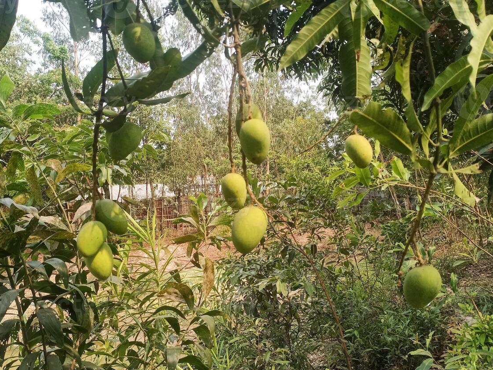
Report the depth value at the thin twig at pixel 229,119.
33.2 inches
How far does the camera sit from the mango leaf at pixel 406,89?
31.6 inches
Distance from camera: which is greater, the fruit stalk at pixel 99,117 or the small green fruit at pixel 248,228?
the small green fruit
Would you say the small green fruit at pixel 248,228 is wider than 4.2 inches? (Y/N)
N
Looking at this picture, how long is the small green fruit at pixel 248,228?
3.8 inches
